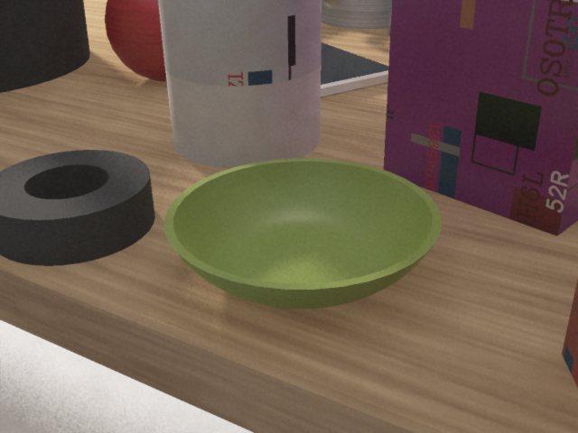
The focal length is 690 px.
does the bowl @ <302, 231> sit closer to the lens than point <294, 83> does
Answer: Yep.
Tell me the distance from the camera to point <172, 31>. Use cm.
Answer: 30.7 cm.
Which one is deeper in the image, point <378, 143> or point <30, 189>?
Answer: Point <378, 143>.
From the camera's point of view, is point <417, 15> more than 62 cm away?
Answer: Nope.
